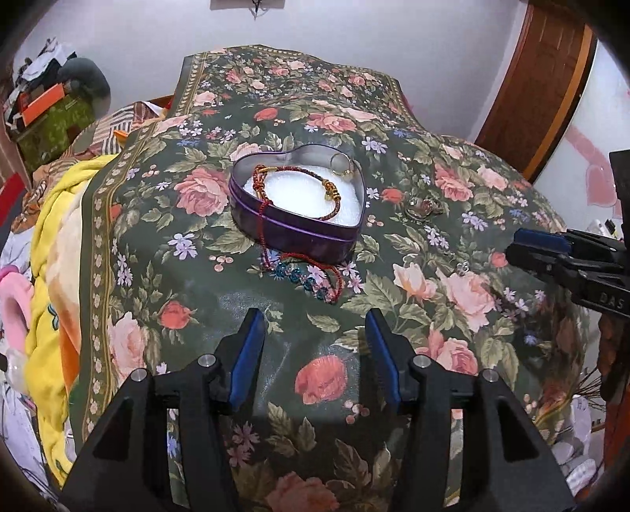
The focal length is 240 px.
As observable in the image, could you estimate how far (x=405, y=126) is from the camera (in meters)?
0.291

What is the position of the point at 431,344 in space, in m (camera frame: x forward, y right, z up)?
(0.132, 0.073, -0.057)

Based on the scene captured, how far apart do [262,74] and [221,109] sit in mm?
416

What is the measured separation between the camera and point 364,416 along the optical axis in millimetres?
101

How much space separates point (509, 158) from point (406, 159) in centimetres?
204.3

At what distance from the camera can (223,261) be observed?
0.143m

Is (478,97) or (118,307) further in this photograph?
(478,97)

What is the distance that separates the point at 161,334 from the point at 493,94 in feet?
8.492

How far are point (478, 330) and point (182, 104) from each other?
0.623 m

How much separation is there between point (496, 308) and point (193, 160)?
0.990 ft

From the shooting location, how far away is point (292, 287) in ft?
0.471

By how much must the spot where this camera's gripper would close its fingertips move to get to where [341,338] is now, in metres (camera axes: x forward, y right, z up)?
(-0.006, 0.014, -0.011)

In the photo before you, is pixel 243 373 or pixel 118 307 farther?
pixel 118 307

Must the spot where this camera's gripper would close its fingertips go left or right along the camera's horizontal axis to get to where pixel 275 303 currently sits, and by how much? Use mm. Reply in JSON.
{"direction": "left", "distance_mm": 22}

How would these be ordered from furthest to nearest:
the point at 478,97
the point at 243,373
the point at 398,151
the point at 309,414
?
1. the point at 478,97
2. the point at 398,151
3. the point at 309,414
4. the point at 243,373

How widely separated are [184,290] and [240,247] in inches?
1.90

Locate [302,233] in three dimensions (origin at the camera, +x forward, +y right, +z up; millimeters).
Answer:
(145, -8, 12)

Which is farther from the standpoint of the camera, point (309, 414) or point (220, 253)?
point (220, 253)

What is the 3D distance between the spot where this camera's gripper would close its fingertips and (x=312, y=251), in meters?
0.043

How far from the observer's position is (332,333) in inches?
4.96

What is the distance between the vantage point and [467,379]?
66mm

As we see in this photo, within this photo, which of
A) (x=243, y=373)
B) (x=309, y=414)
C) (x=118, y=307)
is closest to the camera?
(x=243, y=373)

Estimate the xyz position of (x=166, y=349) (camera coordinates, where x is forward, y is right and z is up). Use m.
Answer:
(0.108, -0.083, -0.053)

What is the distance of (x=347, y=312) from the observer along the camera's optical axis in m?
0.139

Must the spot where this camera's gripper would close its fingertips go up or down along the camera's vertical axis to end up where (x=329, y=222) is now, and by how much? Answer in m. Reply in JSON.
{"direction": "up", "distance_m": 0.053}

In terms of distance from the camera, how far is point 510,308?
5.93 inches

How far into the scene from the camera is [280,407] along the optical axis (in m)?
0.098
